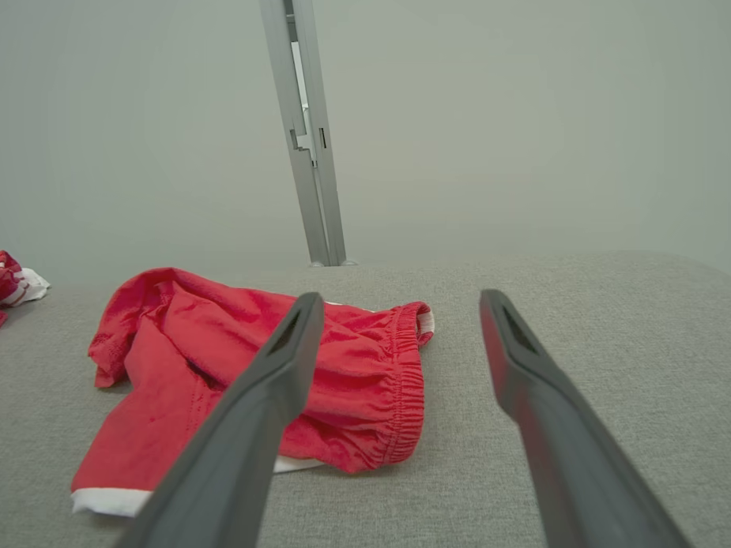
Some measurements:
Query: What's the extra depth of the point at (679, 272) beyond the point at (307, 308)? Answer in inches.
Result: roughly 12.1 inches
Query: Find the distance between the point at (307, 60) and the camera. Answer in inches.
Result: roughly 25.6 inches
Query: I need to know: is the point at (200, 313) nearer the camera than the point at (616, 154) is?
Result: yep
Query: Report the depth value at the point at (446, 9). Answer in inches.
Result: roughly 23.5 inches
Query: please estimate depth for the point at (511, 328)
Answer in inches.
Result: roughly 3.6 inches
